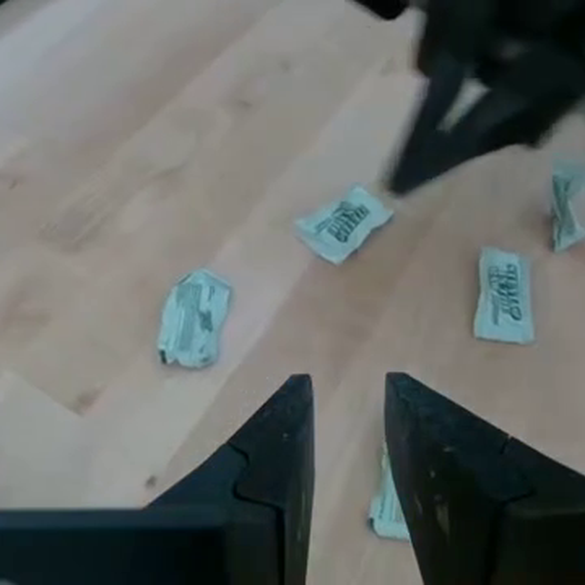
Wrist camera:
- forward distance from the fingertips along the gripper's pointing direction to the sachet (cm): 21.1
